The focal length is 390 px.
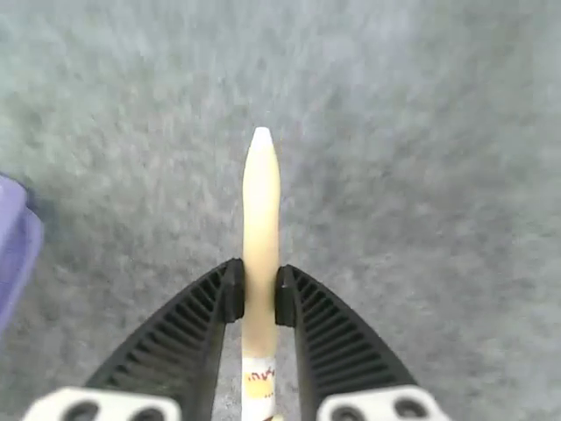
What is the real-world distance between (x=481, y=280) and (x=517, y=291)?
0.77 inches

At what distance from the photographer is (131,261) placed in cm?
17.7

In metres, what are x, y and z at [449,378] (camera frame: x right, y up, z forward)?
(0.079, -0.082, 0.195)

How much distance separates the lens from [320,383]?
8.2 centimetres

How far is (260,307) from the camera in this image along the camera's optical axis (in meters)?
0.128

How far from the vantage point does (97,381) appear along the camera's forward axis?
0.246 ft

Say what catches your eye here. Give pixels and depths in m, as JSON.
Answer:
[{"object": "cream pen", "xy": [261, 202], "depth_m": 0.116}]

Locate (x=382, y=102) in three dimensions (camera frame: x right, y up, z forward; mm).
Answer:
(43, 49, 180)

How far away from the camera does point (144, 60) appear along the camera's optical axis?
0.169m

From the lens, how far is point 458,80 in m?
0.182

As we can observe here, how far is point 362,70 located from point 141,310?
14.7 centimetres

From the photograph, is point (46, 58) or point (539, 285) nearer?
point (46, 58)

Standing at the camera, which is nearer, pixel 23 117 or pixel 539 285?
pixel 23 117

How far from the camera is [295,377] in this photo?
0.618ft

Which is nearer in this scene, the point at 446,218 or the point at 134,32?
the point at 134,32

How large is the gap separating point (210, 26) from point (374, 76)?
7.5cm

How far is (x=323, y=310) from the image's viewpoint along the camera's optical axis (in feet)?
0.355
